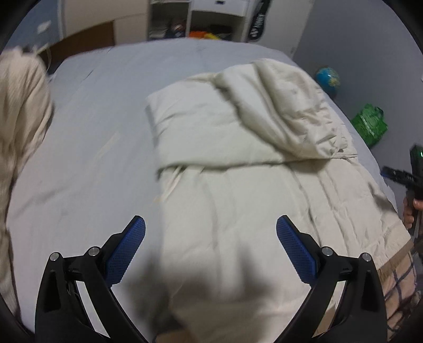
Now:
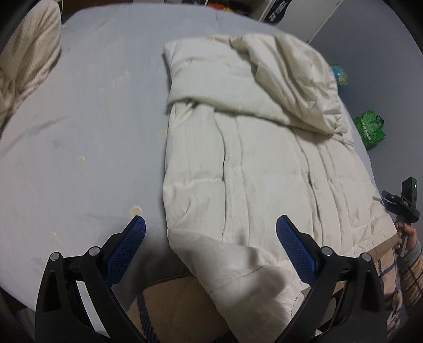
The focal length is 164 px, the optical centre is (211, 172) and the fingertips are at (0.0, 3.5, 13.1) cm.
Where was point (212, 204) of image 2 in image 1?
[207, 272]
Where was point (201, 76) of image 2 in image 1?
[183, 136]
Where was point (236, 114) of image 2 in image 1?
[225, 168]
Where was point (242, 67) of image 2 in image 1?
[225, 112]
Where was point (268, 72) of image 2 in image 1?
[252, 114]
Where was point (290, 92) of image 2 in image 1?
[279, 129]
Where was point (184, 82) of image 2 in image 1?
[167, 147]
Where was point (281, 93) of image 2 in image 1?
[270, 133]
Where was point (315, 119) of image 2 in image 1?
[308, 152]
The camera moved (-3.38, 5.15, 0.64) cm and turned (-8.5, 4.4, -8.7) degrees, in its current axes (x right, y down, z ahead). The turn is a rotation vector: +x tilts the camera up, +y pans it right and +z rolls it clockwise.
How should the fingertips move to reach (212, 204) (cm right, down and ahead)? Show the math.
Same point in image 1: (207, 272)
Lens distortion: too large to triangulate
Depth ≈ 17.7 cm
Right of the camera = (x − centre x) × depth / focal length = (212 − 211) × 17.7 / 164 = 0.1 cm
Down from the camera = (y − centre y) × depth / focal length = (204 − 172) × 17.7 / 164 = 3.5 cm
Offset = (right, down, depth) − fingertips = (0.1, 3.5, 17.7) − (0.0, 3.5, 13.1) = (0.1, 0.0, 4.6) cm
Is that point where the fingertips would close? no
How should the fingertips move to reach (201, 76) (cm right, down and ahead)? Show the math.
Same point in image 1: (183, 136)
Lens distortion: too large to triangulate
Depth ≈ 21.7 cm
Right of the camera ≈ -1.5 cm
Down from the camera ≈ -14.7 cm
Offset = (right, down, depth) − fingertips = (-1.5, -14.7, 21.7) − (0.0, 3.5, 13.1) = (-1.5, -18.2, 8.6) cm
Is that point where the fingertips would close? no
